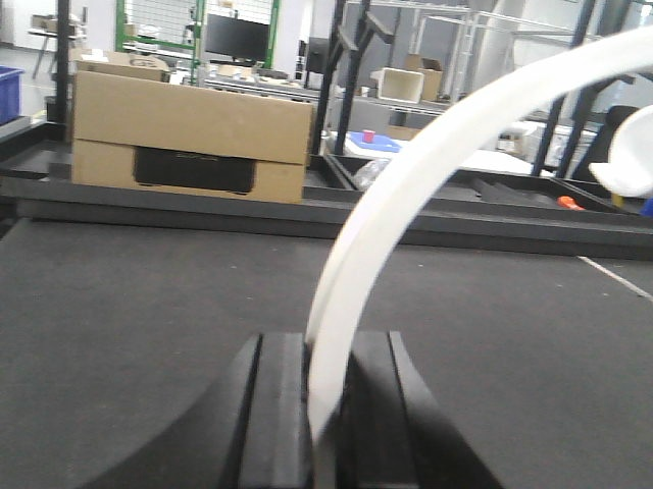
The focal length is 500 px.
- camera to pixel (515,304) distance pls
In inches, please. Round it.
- Approximately 38 inches.
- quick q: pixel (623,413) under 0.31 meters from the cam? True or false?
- False.
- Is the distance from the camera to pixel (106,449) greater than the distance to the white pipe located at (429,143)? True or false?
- True.
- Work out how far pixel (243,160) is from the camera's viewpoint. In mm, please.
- Approximately 1022 millimeters.
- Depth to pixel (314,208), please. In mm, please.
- Approximately 1065 millimeters.
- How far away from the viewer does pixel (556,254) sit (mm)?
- Approximately 1240 millimeters.
